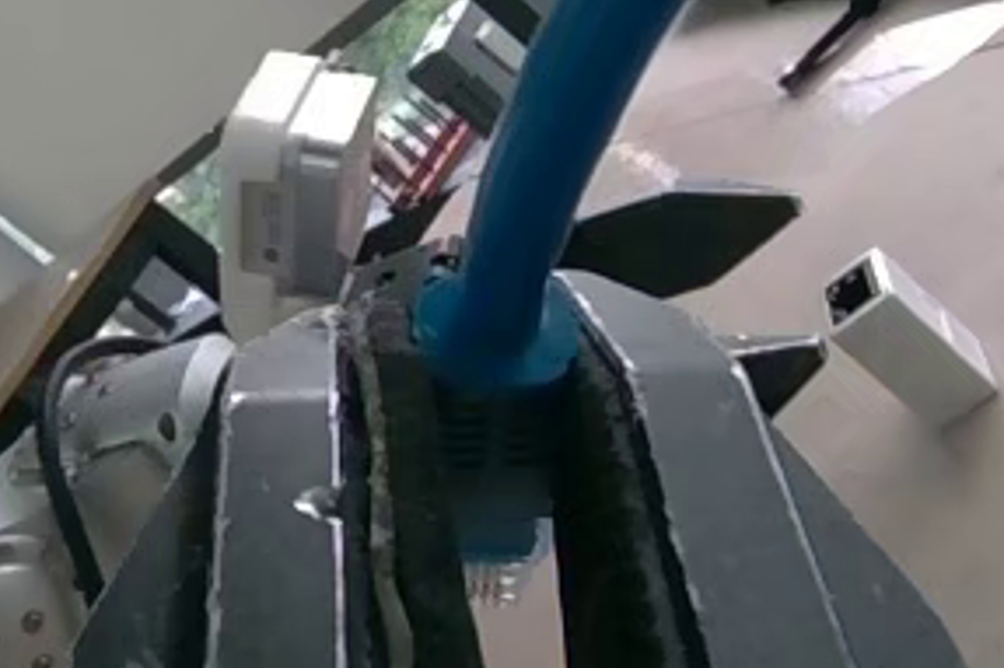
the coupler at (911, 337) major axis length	4 cm
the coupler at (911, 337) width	2 cm
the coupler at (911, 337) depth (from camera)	31 cm
